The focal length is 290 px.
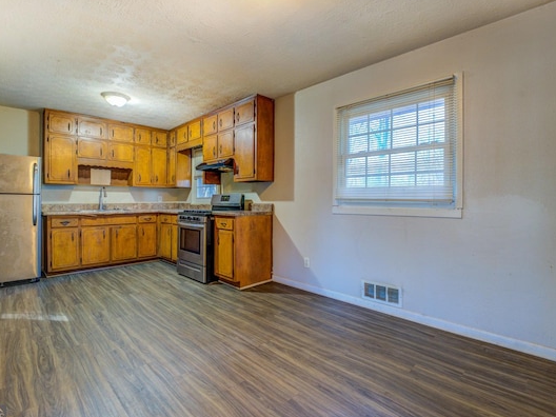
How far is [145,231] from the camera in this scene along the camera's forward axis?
512cm

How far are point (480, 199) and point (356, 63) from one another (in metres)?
1.73

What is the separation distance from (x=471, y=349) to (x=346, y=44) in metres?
2.67

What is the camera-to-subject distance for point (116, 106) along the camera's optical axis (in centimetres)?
417

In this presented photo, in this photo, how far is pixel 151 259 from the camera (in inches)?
206

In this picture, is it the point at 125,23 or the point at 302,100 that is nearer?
the point at 125,23

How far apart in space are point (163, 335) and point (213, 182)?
119 inches

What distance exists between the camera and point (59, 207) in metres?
4.75

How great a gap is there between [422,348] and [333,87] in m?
2.71

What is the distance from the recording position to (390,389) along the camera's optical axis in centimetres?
176

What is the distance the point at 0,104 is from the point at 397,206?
5545mm

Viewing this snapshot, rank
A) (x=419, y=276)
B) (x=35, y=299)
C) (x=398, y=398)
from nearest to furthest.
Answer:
(x=398, y=398) → (x=419, y=276) → (x=35, y=299)

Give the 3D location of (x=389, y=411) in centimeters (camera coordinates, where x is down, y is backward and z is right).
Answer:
(107, -158, 59)

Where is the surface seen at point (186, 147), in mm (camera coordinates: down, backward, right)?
(-1090, -5232, -1635)

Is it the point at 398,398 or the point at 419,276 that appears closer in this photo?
the point at 398,398

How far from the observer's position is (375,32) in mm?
2395

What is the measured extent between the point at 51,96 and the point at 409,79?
4.36 meters

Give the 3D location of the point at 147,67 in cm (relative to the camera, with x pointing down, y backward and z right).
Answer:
(-146, -300, -135)

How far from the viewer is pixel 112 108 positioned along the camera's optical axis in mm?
4350

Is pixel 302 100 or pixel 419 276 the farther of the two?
pixel 302 100

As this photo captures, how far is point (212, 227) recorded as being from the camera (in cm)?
394

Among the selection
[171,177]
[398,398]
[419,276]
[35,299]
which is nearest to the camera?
[398,398]

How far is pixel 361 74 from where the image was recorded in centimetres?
308
